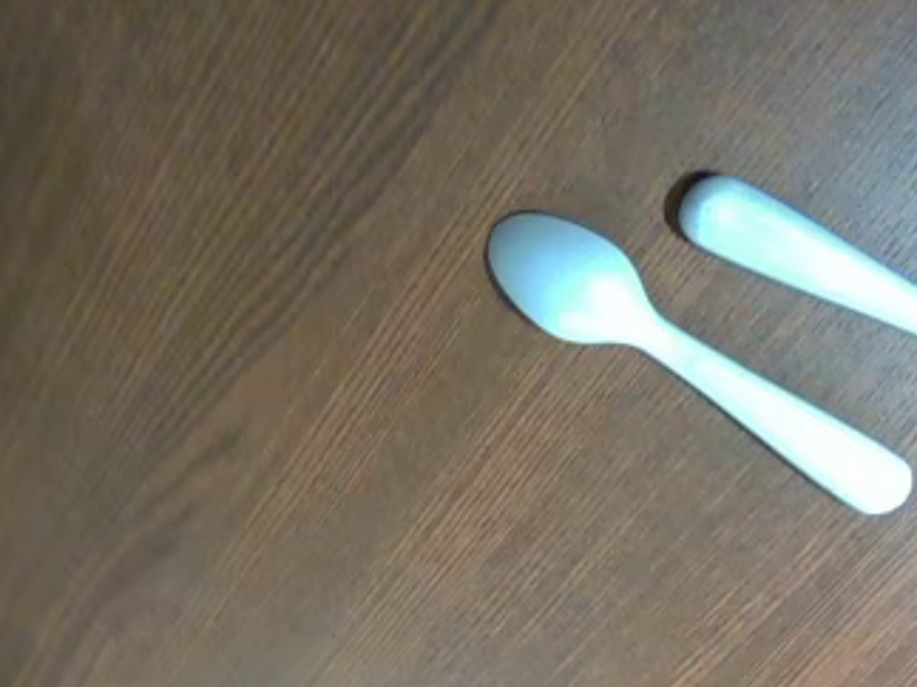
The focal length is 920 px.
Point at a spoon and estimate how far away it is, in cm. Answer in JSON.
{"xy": [566, 273], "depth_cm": 28.2}
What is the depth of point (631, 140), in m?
0.28
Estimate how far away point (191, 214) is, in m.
0.30
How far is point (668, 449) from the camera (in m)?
0.31
